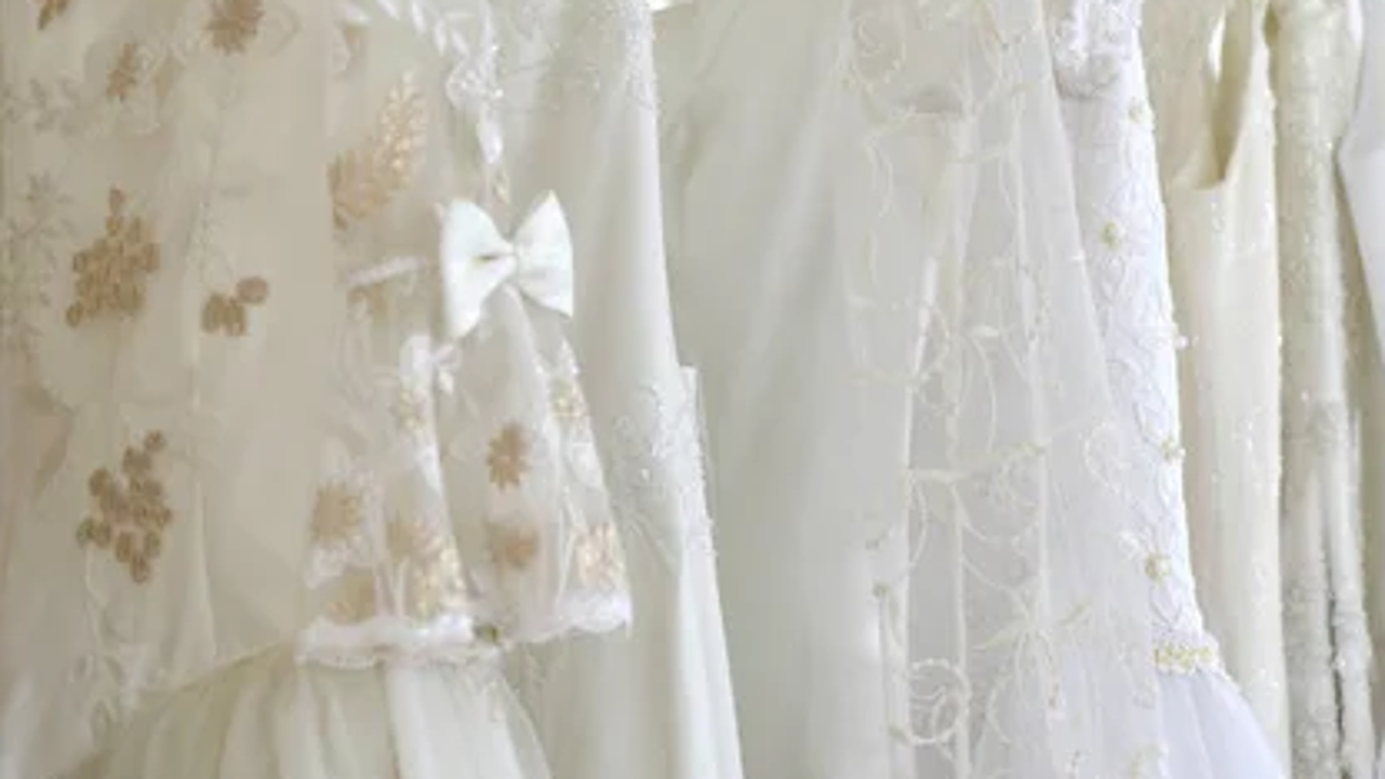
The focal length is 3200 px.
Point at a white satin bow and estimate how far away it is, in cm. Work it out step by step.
Position in the image: (504, 261)
Endpoints: (441, 274), (570, 248)
Apparent size = sqrt((570 - 441)^2 + (274 - 248)^2) = 132 px
Real size: about 6.0 cm
Distance from the camera = focal length * real size / apparent size = 3200 * 6.0 / 132 = 145.5 cm
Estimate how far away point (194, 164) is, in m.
1.537
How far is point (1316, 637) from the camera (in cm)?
205.5
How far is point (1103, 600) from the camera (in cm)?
162.9
